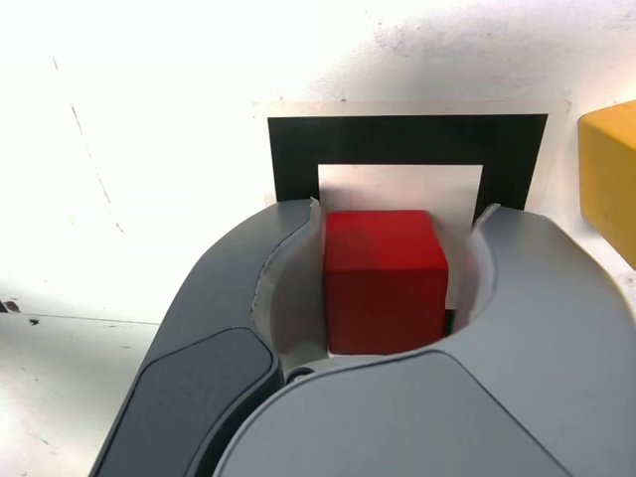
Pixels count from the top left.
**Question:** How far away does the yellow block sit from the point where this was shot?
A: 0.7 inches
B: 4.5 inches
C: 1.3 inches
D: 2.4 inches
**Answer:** B

